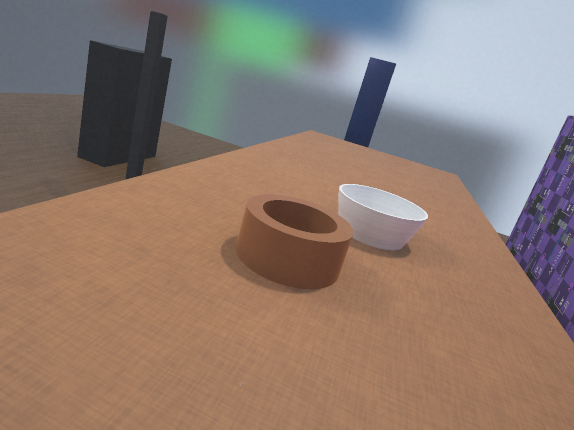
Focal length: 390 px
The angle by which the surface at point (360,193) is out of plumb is 14°.
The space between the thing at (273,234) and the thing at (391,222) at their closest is 6.4 centimeters.
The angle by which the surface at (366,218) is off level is 74°.
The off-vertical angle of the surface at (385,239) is 20°.
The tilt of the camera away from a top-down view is 70°.
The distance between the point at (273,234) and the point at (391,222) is 18.7 centimeters.
